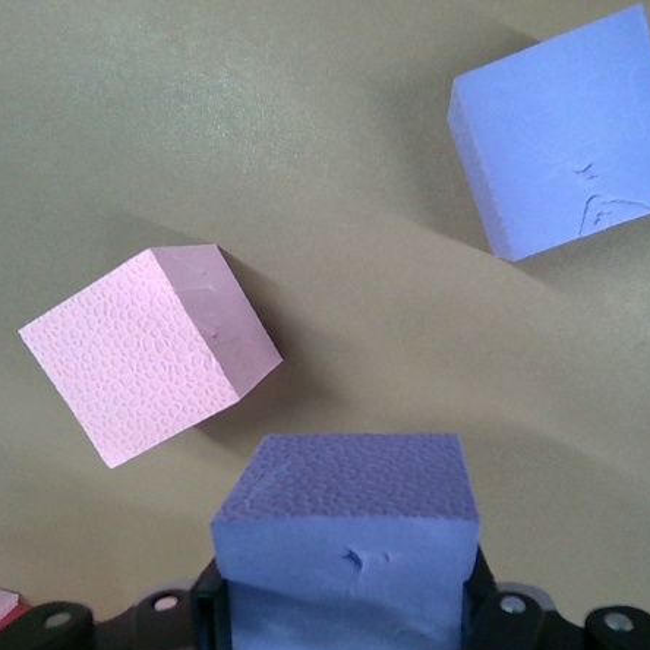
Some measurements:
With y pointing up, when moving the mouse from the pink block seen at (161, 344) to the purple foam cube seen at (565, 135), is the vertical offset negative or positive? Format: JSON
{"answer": "positive"}
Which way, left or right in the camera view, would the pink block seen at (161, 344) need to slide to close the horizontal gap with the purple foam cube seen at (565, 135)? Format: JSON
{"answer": "right"}
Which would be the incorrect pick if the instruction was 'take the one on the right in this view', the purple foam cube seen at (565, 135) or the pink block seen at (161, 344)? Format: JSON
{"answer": "the pink block"}
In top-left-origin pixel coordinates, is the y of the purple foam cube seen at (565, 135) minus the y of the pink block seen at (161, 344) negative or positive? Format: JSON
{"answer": "negative"}
